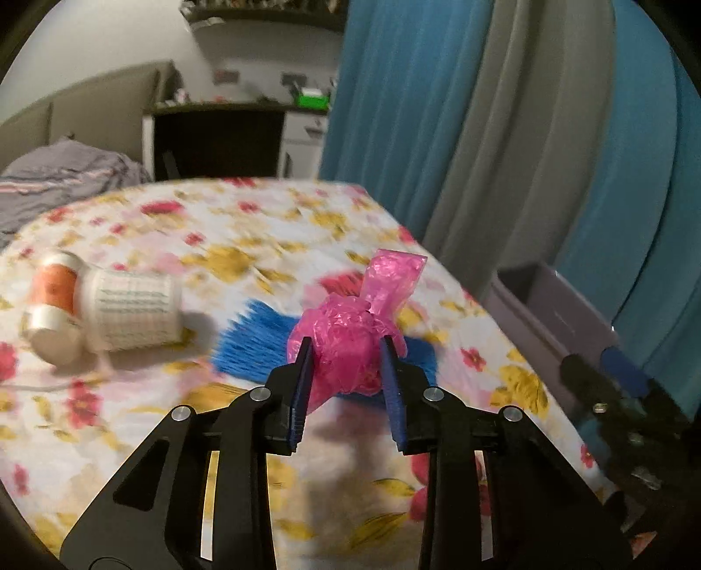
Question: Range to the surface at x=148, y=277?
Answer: 15.6 cm.

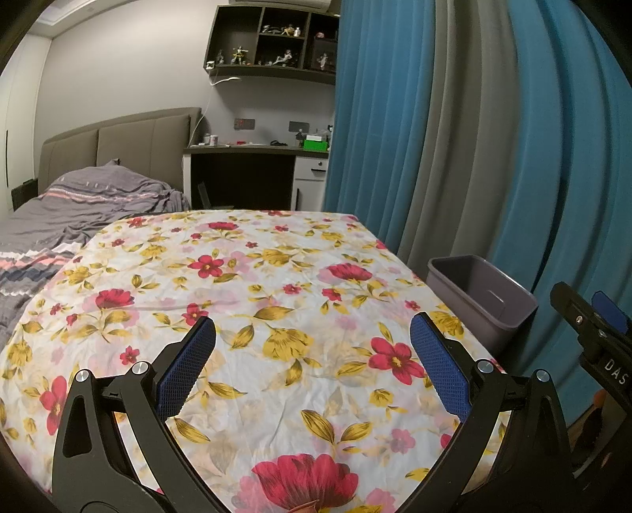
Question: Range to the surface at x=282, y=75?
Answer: 153.4 cm.

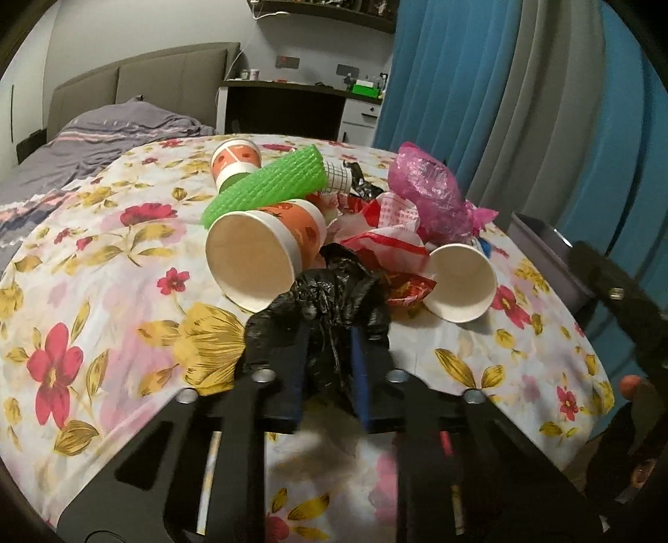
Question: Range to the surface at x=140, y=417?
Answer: 9.4 cm.

